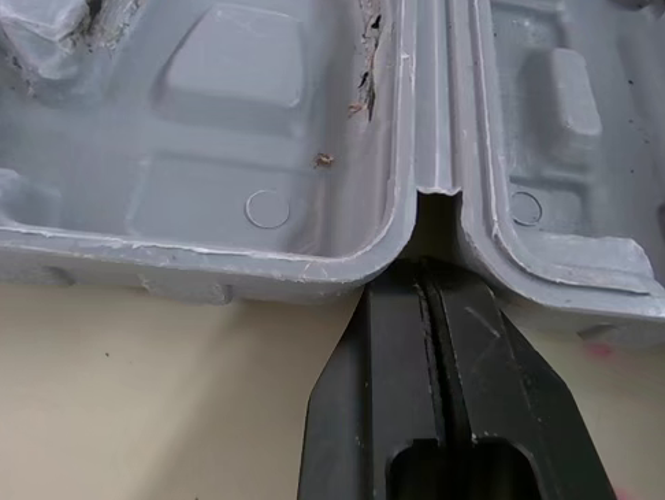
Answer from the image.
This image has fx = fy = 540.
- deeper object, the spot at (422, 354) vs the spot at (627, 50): spot at (627, 50)
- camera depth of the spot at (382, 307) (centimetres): 7.1
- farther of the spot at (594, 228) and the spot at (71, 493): spot at (594, 228)
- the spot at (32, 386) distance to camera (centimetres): 9.2
